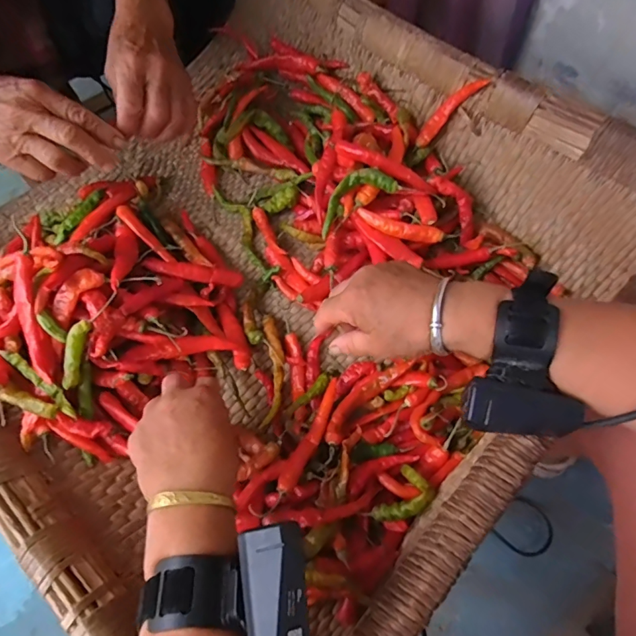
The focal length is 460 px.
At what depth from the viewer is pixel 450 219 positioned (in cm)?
48.3

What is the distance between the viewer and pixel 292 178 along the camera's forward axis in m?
0.524

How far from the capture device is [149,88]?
16.94 inches

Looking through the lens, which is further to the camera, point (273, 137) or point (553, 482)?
point (553, 482)

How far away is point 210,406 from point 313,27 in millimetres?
495

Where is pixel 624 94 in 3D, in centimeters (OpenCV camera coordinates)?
(41.7, -30.4, 62.9)

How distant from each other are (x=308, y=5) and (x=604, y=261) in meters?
0.455

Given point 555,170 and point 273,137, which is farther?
point 273,137

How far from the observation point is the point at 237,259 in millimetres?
515

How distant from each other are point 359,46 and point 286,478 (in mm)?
485

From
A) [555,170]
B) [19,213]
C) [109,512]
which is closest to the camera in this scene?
[109,512]

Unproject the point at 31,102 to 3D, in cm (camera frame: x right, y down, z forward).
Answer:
(-24.3, -18.2, 39.3)

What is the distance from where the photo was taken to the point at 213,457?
311 mm

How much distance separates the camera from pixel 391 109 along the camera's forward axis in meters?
0.524

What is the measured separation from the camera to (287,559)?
0.853 feet

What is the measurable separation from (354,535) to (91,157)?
15.69 inches

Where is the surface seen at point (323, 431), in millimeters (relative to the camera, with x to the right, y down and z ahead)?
(4, 99, 408)

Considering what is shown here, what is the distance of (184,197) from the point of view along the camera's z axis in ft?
1.832

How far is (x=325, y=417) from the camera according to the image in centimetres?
41.2

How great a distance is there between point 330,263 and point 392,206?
0.312 ft

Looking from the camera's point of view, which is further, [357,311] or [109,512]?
[109,512]

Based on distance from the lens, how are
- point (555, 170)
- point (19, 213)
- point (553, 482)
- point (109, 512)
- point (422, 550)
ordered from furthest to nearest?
point (553, 482)
point (19, 213)
point (555, 170)
point (109, 512)
point (422, 550)

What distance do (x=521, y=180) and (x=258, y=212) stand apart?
10.95 inches
